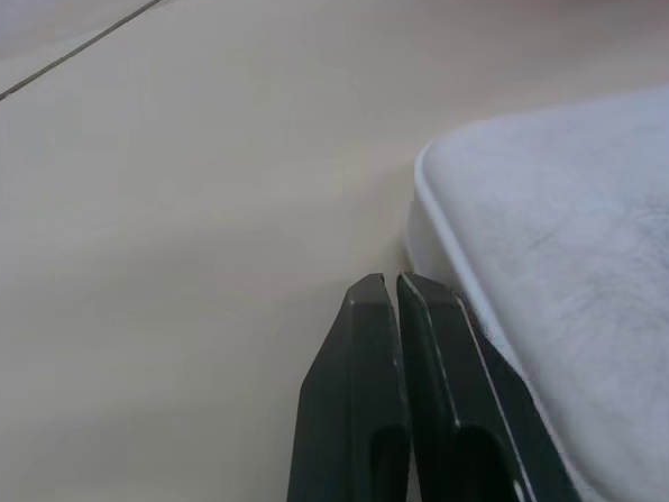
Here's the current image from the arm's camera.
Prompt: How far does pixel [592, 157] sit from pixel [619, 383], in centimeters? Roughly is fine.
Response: 5 cm

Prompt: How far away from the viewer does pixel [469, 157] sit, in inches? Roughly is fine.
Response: 4 in

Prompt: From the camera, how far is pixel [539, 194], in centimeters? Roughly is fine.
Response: 9 cm

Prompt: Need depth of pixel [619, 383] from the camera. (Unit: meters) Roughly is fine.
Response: 0.06 m

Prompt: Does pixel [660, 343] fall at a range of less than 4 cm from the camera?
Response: no

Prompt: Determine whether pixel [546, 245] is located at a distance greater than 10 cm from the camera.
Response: no

